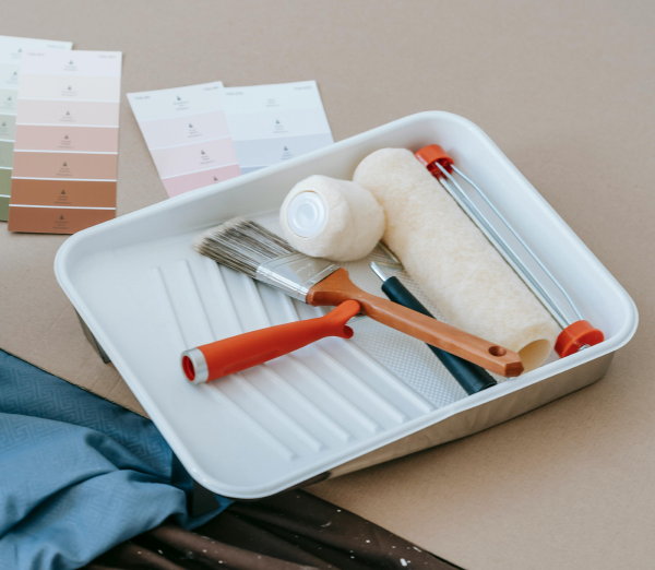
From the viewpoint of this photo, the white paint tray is 1128 mm away.
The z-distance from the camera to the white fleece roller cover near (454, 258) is 1166 mm.
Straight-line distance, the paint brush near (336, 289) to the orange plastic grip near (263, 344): 84 mm.
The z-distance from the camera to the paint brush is 1150 mm.
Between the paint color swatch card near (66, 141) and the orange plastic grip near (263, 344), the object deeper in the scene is the paint color swatch card.
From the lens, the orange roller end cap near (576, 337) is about 1134 mm away.
